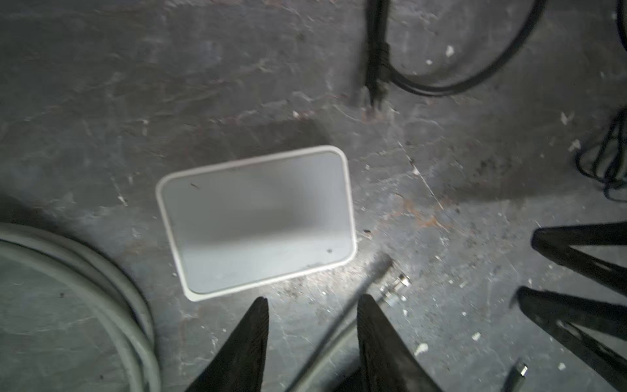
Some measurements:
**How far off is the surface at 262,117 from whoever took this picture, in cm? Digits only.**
13.7

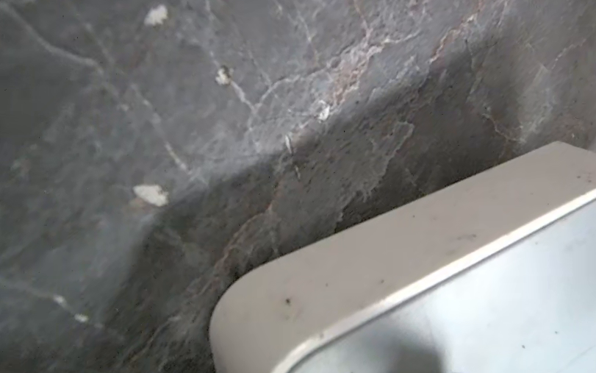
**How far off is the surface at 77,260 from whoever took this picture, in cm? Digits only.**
7.9

